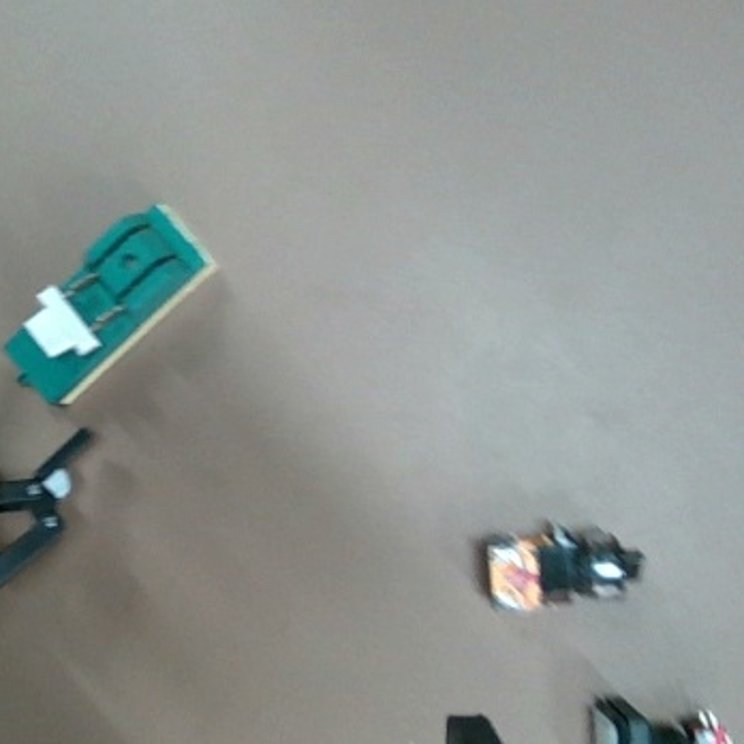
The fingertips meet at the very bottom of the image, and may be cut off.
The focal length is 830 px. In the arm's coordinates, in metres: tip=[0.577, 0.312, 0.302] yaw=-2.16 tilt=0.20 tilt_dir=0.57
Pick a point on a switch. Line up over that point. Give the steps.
Switch: at (112, 311)
Where the gripper would land: (330, 525)
Offset right in the picture: about -0.112 m
Offset up in the picture: about 0.120 m
Picture right, in the arm's axes = (cos(yaw), sin(yaw)) = (cos(-2.16), sin(-2.16)) = (-0.556, -0.831)
Picture up, in the arm's axes = (-sin(yaw), cos(yaw)) = (0.831, -0.556)
Move = offset right * picture right + offset up * picture up = -0.112 * (-0.556, -0.831) + 0.120 * (0.831, -0.556) = (0.162, 0.026) m
Target = tip + move = (0.577, 0.312) + (0.162, 0.026) = (0.739, 0.338) m
Length of the move = sqrt(0.162^2 + 0.026^2) = 0.164 m
Lined up to begin with (within 0.02 m)? 0.164 >= 0.02, so no
